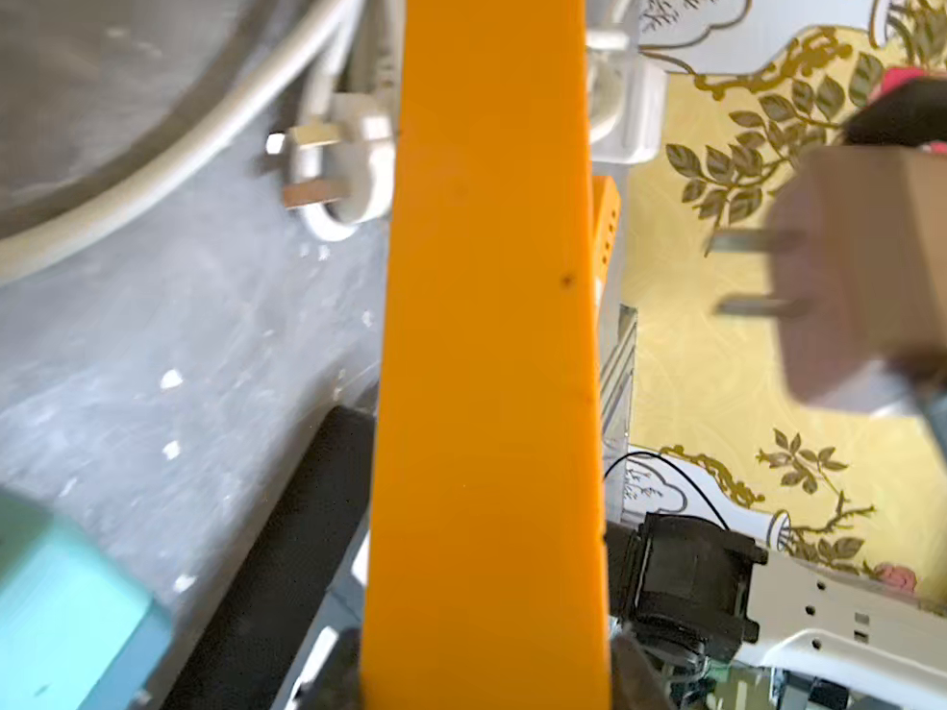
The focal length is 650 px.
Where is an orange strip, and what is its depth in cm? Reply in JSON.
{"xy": [453, 692], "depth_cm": 7.3}
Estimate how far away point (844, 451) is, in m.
0.712
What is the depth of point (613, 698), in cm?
8.3
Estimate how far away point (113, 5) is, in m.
0.136
